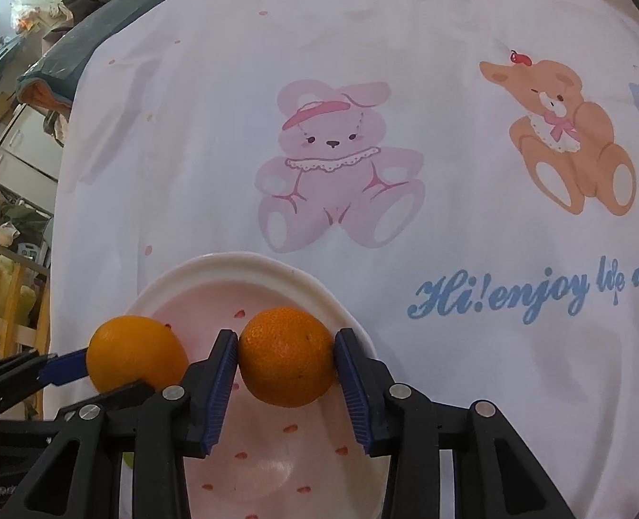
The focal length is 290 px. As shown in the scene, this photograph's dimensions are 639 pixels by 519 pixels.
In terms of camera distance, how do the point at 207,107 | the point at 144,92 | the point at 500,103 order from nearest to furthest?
the point at 500,103 → the point at 207,107 → the point at 144,92

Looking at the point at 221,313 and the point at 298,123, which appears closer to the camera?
the point at 221,313

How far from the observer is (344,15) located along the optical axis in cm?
23.1

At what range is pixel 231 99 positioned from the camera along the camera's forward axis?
234mm

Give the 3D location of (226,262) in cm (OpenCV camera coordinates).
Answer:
(-5.2, 0.1, 16.0)

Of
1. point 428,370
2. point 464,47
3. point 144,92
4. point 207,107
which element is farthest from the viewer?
point 144,92

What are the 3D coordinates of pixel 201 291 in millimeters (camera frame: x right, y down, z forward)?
(-70, 19, 165)

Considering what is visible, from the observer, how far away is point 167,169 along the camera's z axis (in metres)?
0.230

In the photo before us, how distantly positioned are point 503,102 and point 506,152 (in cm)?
4.5

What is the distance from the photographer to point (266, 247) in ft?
0.573

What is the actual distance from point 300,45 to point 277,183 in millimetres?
167

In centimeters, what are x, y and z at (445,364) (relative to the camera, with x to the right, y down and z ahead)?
(5.6, 4.5, 11.5)

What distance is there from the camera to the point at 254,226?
0.182 meters

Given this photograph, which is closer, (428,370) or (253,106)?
(428,370)

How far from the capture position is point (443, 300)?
124 millimetres

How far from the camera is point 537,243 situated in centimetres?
11.5

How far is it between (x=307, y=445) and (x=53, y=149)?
268.8cm

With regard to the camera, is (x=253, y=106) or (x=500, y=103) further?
(x=253, y=106)

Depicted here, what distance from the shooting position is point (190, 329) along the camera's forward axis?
0.559 ft

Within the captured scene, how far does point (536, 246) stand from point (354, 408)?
0.371 feet

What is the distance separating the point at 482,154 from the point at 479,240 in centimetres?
5.2

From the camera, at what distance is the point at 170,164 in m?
0.231

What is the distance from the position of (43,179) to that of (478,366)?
2.619m
